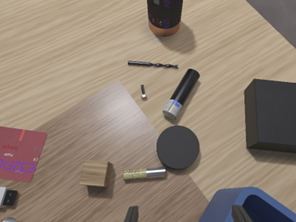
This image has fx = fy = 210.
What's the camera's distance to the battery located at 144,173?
22.1 centimeters.

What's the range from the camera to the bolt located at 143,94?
26.2 centimeters.

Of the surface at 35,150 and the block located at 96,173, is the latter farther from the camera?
No.

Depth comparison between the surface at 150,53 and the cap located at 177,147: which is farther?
The surface at 150,53.

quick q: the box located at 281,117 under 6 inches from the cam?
No.

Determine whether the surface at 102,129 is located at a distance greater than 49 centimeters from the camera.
No.

